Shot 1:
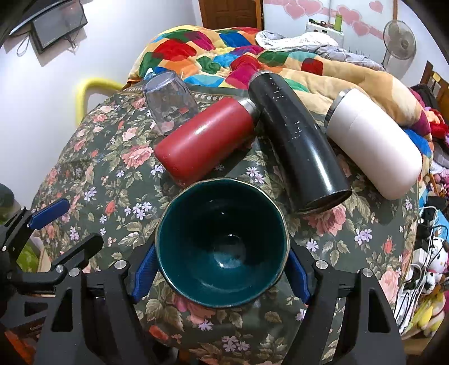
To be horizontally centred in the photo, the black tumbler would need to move left.
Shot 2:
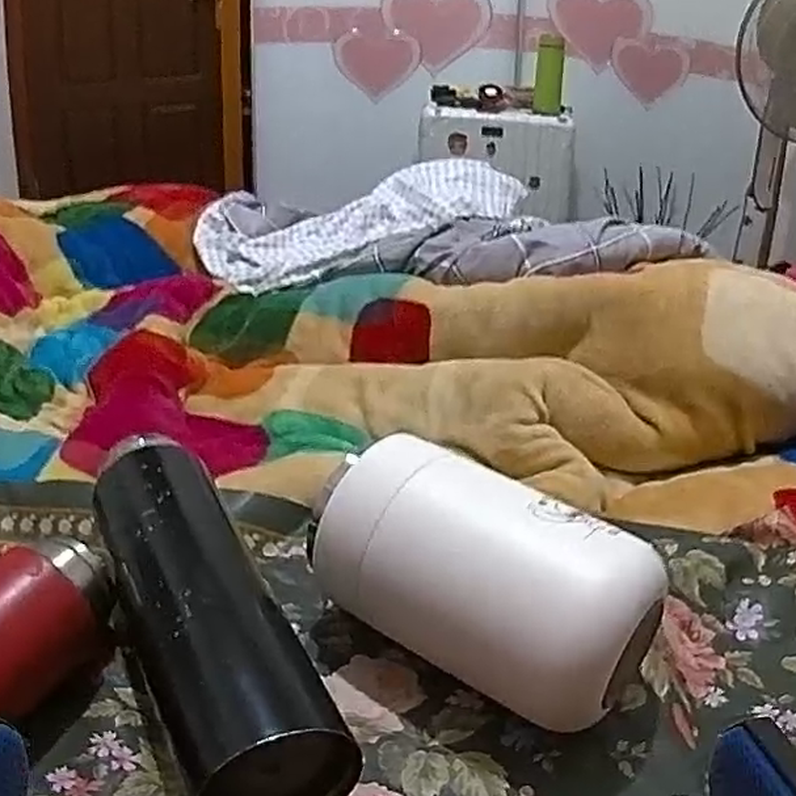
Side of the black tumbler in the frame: left.
